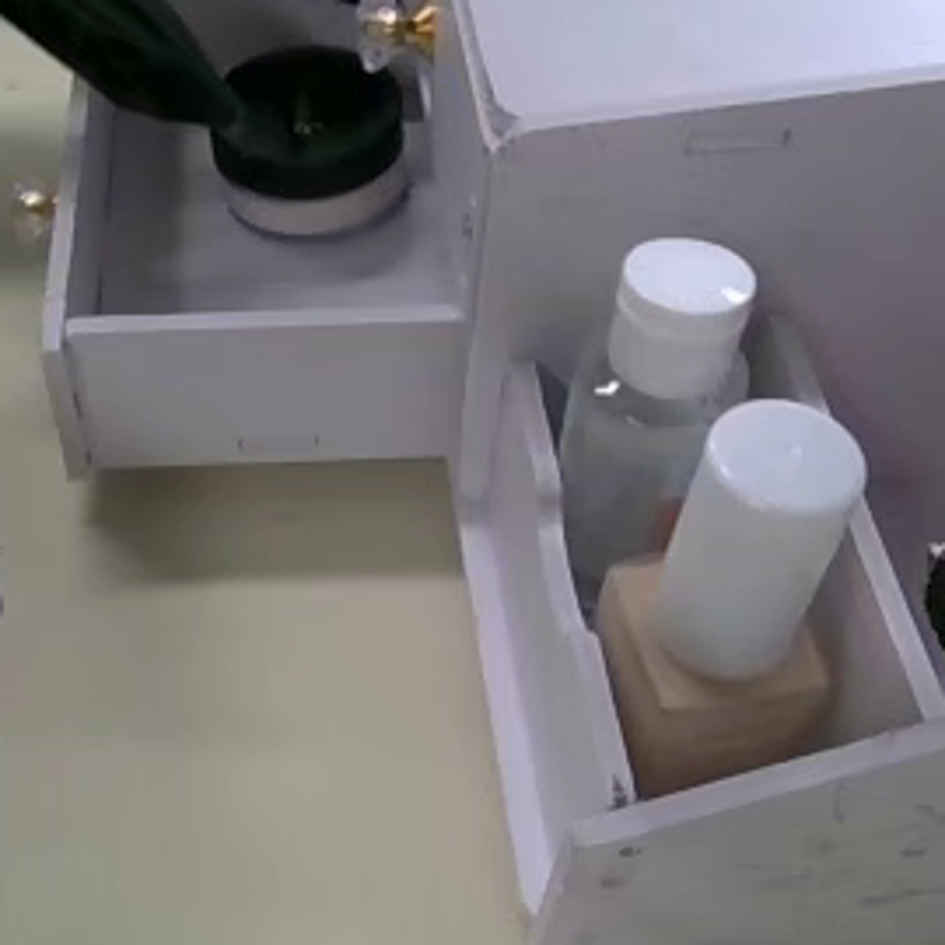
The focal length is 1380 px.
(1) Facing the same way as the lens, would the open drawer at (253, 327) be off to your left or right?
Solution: Left
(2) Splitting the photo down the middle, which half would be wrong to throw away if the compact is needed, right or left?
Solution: Left
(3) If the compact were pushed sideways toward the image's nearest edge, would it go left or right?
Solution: Left
